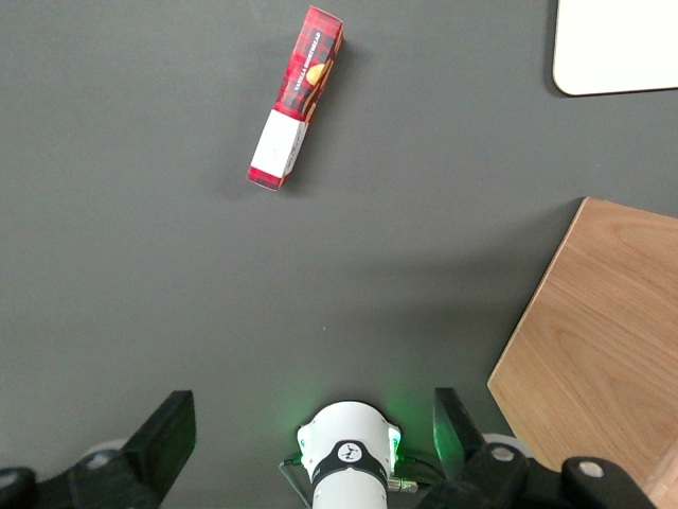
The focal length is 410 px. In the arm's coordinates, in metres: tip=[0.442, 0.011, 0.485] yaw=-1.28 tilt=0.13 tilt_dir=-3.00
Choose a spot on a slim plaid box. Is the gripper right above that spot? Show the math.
Slim plaid box: pixel (297, 112)
Going straight down, the gripper lands at: (338, 203)
Gap right in the image ~ -0.046 m
Gap up in the image ~ 0.124 m
Image right, in the arm's axes = (cos(yaw), sin(yaw)) = (cos(-1.28), sin(-1.28)) = (0.287, -0.958)
Image up, in the arm's axes = (-sin(yaw), cos(yaw)) = (0.958, 0.287)
Move = gap right * image right + gap up * image up = -0.046 * (0.287, -0.958) + 0.124 * (0.958, 0.287) = (0.106, 0.080) m
Goal = tip + move = (0.442, 0.011) + (0.106, 0.080) = (0.548, 0.091) m
Distance to move = sqrt(0.106**2 + 0.080**2) = 0.133 m
Lined up (within 0.02 m)? 0.133 >= 0.02, so no
